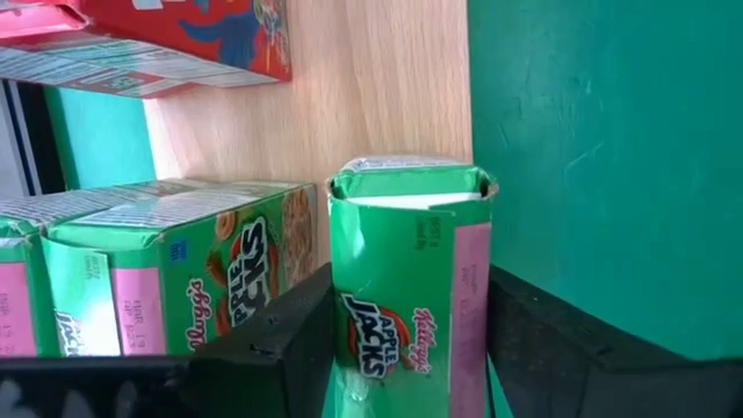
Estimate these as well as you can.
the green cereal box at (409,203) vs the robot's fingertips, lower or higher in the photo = Higher.
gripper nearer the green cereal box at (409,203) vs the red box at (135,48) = The green cereal box.
